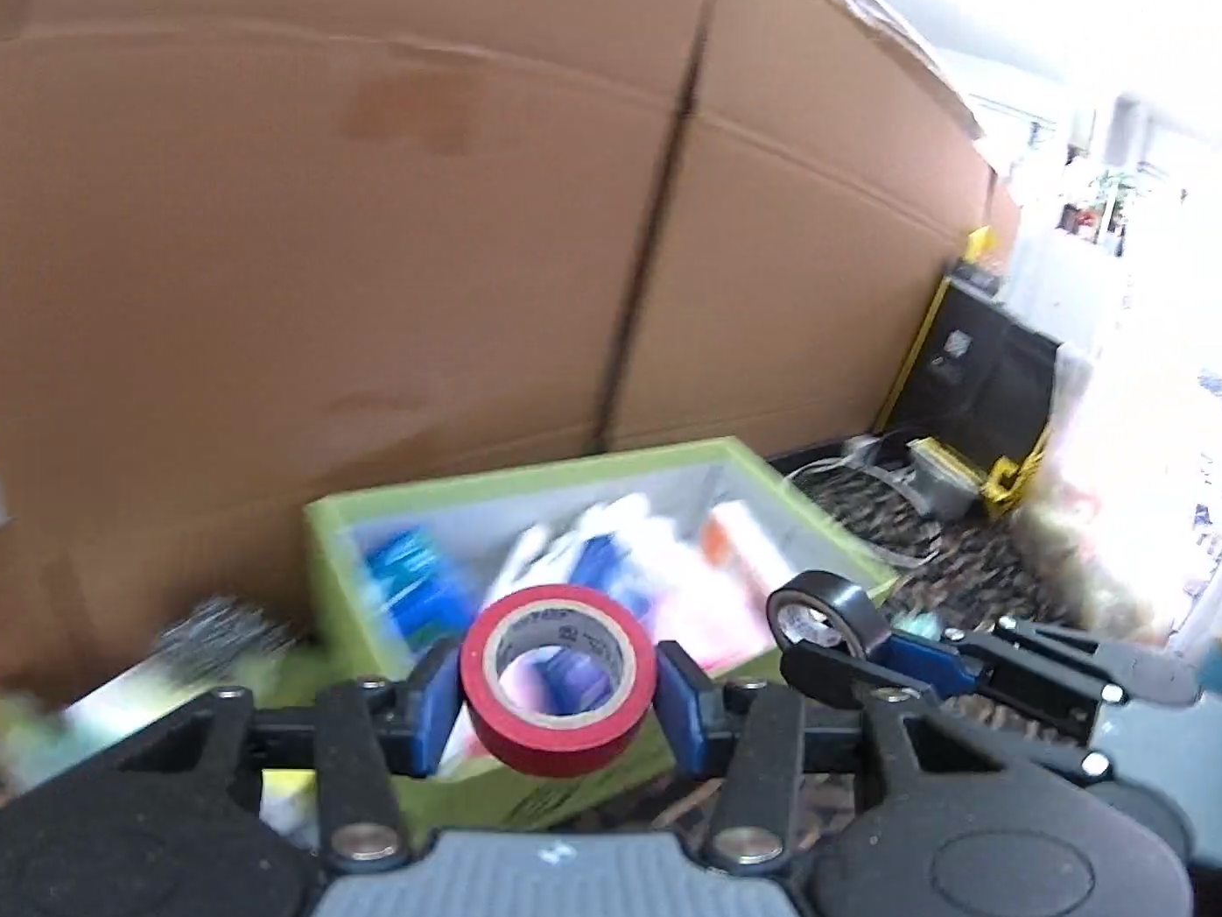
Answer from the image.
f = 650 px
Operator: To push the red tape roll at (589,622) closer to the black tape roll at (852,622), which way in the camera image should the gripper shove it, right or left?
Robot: right
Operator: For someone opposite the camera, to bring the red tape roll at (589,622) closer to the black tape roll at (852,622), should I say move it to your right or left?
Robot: left
